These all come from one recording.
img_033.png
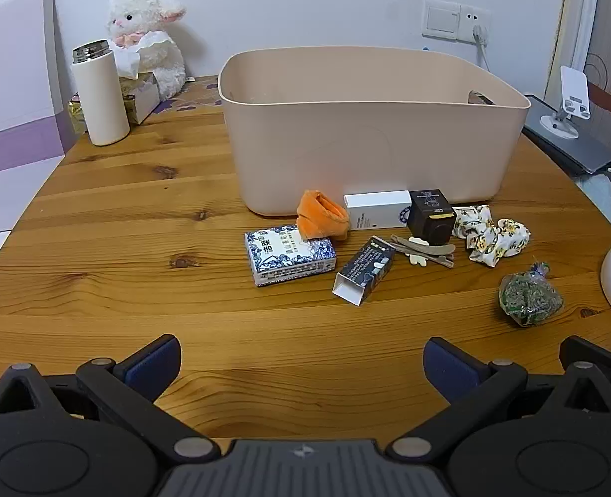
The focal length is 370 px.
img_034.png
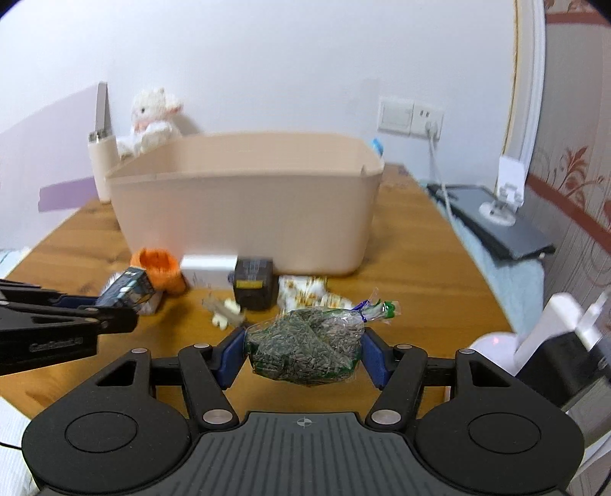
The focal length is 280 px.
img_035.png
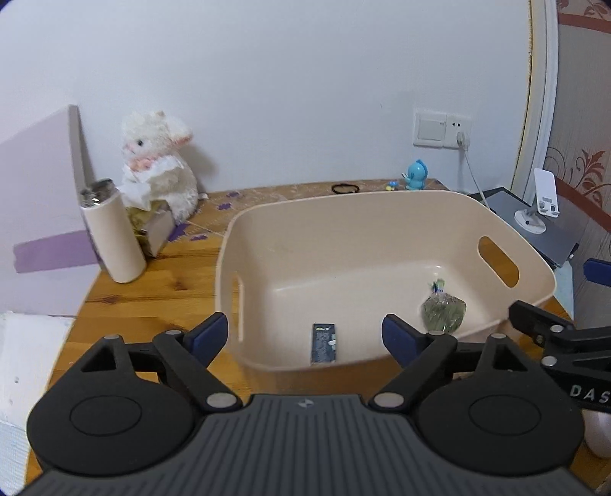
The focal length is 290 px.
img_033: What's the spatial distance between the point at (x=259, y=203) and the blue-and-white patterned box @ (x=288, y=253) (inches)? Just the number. 2.9
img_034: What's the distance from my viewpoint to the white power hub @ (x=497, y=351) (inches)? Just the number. 7.3
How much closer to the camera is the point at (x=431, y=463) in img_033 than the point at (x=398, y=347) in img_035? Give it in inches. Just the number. 2.5
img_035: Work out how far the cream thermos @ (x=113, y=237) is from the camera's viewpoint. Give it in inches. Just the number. 13.4
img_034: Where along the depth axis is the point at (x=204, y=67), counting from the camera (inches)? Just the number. 22.7
